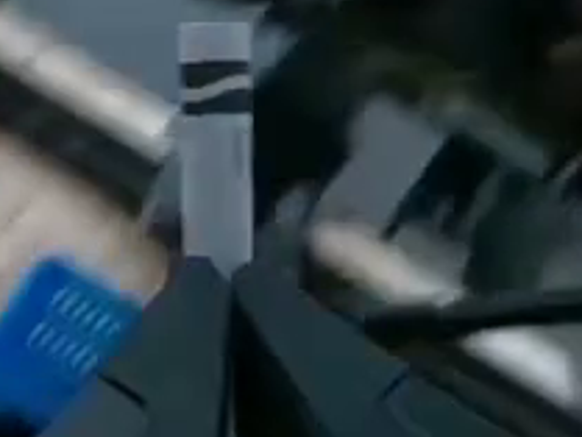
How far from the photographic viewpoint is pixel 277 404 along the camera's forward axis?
0.268 ft

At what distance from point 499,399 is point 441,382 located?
5.9 centimetres

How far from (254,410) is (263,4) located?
28.2 centimetres

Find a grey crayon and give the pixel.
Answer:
[215,146]

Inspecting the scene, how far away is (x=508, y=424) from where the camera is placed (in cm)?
73.1

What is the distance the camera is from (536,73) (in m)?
0.32

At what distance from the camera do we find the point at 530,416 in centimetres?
75.6

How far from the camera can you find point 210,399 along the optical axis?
0.07 metres

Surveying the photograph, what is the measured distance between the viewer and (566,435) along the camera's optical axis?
2.515 ft

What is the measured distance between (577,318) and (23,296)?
0.41 m

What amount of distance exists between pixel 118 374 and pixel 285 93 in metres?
0.56

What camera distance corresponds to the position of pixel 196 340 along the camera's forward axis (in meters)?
0.08

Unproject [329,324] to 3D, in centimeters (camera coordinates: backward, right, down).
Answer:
(-8.8, 0.3, 1.0)

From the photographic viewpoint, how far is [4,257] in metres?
0.56

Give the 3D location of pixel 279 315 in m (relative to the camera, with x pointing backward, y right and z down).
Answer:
(-0.089, -0.001, 0.009)
